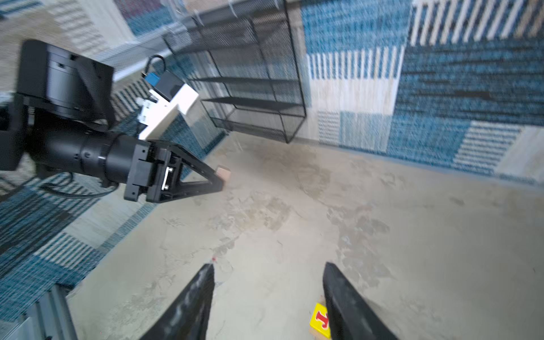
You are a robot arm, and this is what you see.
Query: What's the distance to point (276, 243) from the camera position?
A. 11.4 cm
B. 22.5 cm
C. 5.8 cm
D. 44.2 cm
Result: D. 44.2 cm
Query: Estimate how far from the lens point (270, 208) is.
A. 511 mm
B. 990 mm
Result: A. 511 mm
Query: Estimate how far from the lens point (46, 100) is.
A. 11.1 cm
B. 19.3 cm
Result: B. 19.3 cm
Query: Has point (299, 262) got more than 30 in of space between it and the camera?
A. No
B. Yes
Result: A. No
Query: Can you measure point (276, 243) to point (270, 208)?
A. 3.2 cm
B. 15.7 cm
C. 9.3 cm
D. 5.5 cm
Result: C. 9.3 cm
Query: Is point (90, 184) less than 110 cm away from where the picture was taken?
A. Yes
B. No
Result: A. Yes
